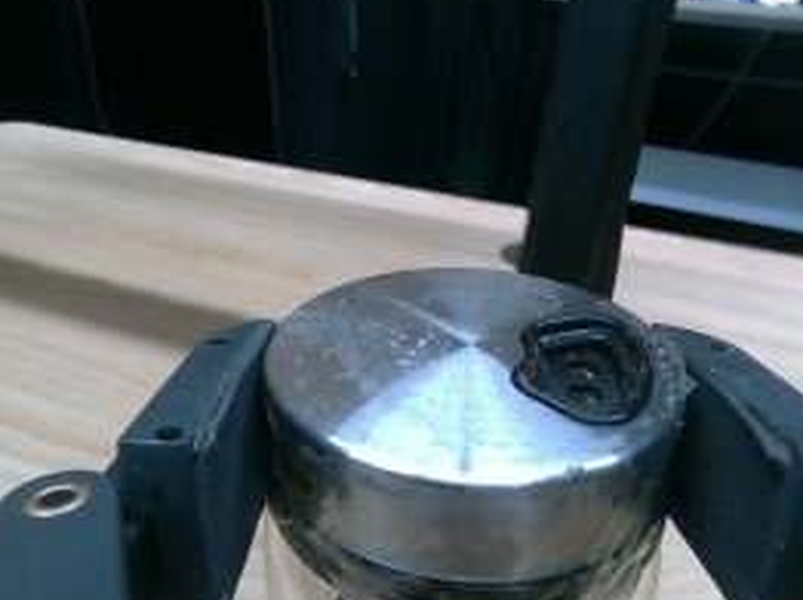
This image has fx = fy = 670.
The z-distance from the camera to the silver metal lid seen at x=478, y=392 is 7.0cm.
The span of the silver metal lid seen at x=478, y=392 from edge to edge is 4.2cm.
